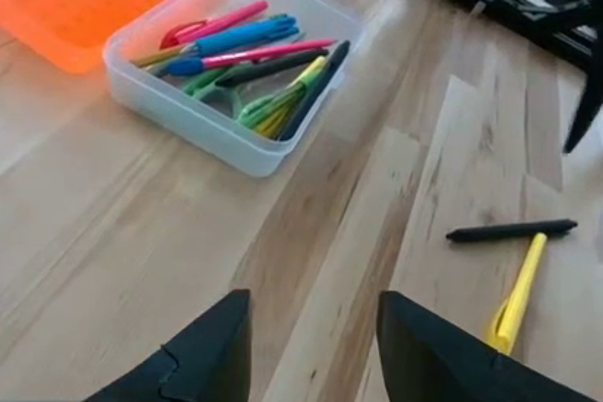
To find the black pen at (338, 56) in the image after spotting the orange lid at (62, 8), should I look right or left? -> right
Would pulling the black pen at (338, 56) toward the orange lid at (62, 8) mean dragging it to the right in the image? -> no
